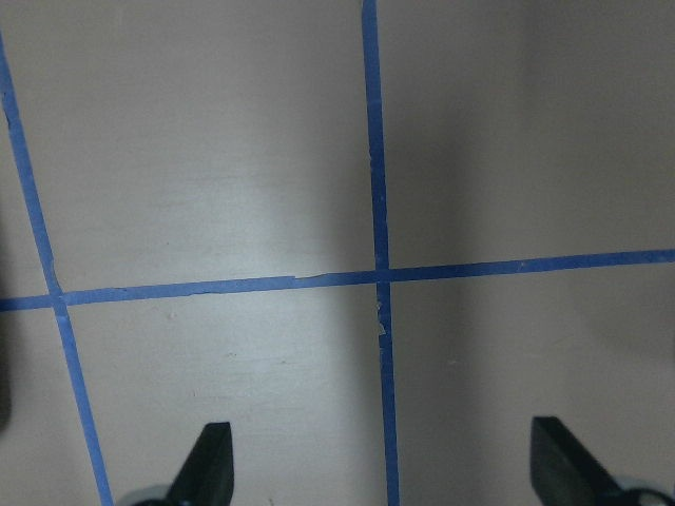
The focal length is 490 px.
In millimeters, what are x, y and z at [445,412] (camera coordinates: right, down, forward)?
(84, 125, 388)

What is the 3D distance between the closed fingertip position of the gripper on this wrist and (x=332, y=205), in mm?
206

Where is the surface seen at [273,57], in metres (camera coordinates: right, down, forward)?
(-0.043, -0.128, 0.317)

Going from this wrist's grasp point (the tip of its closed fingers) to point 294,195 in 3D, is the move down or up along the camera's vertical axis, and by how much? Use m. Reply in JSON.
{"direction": "up", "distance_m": 0.099}

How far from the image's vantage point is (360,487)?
40.8cm

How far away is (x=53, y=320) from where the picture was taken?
367 mm

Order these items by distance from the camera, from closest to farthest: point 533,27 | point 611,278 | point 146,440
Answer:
point 533,27, point 611,278, point 146,440

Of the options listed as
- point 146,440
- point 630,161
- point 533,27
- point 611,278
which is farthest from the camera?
point 146,440

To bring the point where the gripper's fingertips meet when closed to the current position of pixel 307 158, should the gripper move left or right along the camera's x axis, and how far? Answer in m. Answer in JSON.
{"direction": "left", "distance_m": 0.035}

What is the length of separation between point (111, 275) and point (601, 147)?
357mm

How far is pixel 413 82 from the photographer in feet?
1.054

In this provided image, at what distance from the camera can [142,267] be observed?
356 millimetres

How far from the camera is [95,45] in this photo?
31.5cm

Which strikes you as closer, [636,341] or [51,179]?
[51,179]

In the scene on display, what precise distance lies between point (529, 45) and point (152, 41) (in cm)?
24.3

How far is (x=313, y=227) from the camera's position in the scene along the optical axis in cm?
34.8

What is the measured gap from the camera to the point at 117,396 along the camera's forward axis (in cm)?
38.4

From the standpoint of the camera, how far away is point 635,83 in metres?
0.321

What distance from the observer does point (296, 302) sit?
363 mm

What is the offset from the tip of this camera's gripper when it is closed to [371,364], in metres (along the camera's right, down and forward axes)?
(0.012, 0.027, 0.216)

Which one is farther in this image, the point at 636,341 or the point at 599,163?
the point at 636,341

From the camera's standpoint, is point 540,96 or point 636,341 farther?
point 636,341

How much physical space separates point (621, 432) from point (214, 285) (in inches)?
13.50

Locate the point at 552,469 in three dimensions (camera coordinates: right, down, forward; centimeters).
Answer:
(5.6, 5.7, 13.0)

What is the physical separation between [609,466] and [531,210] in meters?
0.231

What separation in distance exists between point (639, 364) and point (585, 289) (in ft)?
0.260

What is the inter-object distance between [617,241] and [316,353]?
0.767ft
